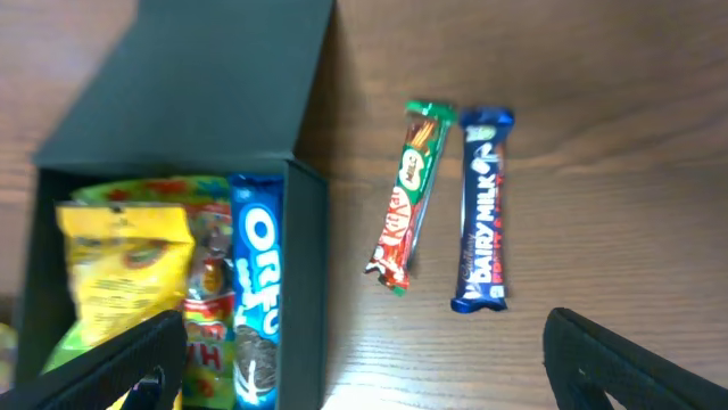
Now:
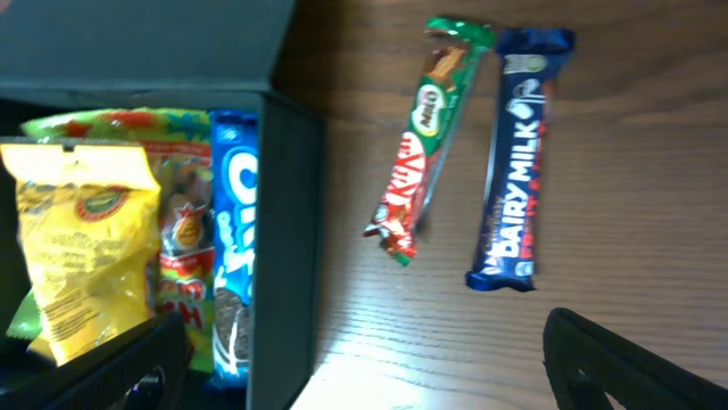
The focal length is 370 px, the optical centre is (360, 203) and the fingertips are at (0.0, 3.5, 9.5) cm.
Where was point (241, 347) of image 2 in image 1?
[260, 378]
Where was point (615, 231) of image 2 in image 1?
[565, 258]
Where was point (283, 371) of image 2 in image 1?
[301, 395]
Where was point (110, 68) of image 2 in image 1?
[161, 146]
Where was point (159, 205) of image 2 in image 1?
[192, 255]
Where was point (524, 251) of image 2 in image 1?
[495, 276]
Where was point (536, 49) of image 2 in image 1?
[487, 123]
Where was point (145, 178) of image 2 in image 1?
[182, 232]
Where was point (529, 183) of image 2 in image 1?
[493, 222]
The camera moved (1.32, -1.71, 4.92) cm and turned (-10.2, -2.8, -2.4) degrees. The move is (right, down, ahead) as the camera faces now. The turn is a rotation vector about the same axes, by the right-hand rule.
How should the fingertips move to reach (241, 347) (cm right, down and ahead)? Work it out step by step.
In image 1: (260, 378)
Lens distortion: small
Corrected for the turn = (260, 378) rotated by (10.2, 2.8, 2.4) degrees = (279, 298)
Disparity in y = 298 - 347 = -49 px
Pixels from centre = 298 - 203 = 95 px
Depth = (focal length · move down - pixels from centre · move ahead) / disparity = (370 · (-1.71) - 95 · 4.92) / (-49) = (-632.7 - 467.4) / (-49) = -1100.1 / (-49) = 22.5 cm
Right of the camera = (x - centre x) · depth / focal length = (241 - 360) · 22.5 / 370 = -7.2 cm
Down from the camera = (y - centre y) · depth / focal length = (347 - 203) · 22.5 / 370 = 8.8 cm
Offset = (right, down, depth) - fingertips = (-7.2, 8.8, 22.5) - (0.0, 3.5, 9.5) = (-7.2, 5.3, 13.0) cm
If I closed now, would that point be between the fingertips? no
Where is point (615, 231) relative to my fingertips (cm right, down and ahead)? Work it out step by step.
In image 1: (565, 258)
Lens distortion: small
Corrected for the turn = (565, 258) rotated by (10.2, 2.8, 2.4) degrees = (585, 201)
Disparity in x = 585 - 615 = -30 px
Pixels from centre = 585 - 360 = 225 px
Depth = (focal length · move right - pixels from centre · move ahead) / disparity = (370 · 1.32 - 225 · 4.92) / (-30) = (488.4 - 1107) / (-30) = -618.6 / (-30) = 20.6 cm
Right of the camera = (x - centre x) · depth / focal length = (615 - 360) · 20.6 / 370 = 14.2 cm
Down from the camera = (y - centre y) · depth / focal length = (231 - 203) · 20.6 / 370 = 1.6 cm
Offset = (right, down, depth) - fingertips = (14.2, 1.6, 20.6) - (0.0, 3.5, 9.5) = (14.2, -1.9, 11.1) cm
If I closed now, would that point be between the fingertips? no
